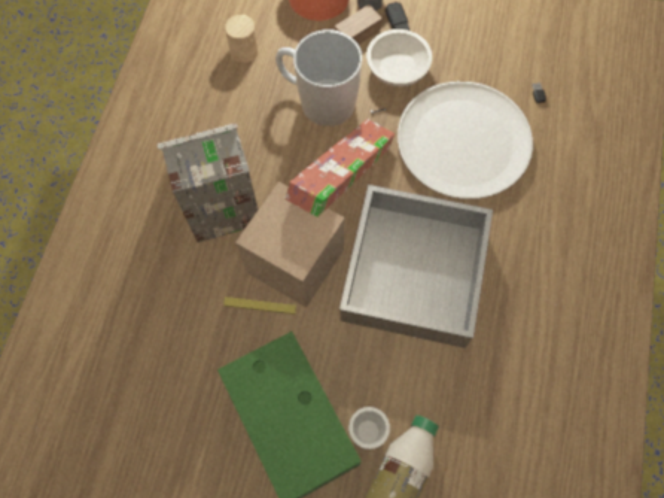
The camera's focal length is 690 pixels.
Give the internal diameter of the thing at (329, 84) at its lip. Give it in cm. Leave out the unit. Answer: 8
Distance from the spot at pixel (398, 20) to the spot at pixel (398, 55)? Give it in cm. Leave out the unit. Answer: 6
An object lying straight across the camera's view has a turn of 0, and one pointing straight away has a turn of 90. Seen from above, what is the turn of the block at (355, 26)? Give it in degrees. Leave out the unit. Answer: 37
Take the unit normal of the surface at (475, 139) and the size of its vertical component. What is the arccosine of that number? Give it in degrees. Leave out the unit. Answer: 0
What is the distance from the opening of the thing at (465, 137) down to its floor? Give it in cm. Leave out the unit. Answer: 1
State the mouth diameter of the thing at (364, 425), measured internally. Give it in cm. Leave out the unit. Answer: 4
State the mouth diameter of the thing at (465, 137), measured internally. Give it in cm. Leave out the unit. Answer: 18
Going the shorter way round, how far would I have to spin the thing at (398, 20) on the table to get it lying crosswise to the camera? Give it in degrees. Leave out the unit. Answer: 74
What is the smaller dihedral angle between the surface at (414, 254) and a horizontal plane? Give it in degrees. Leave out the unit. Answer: 0
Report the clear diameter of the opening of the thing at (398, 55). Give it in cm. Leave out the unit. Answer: 8
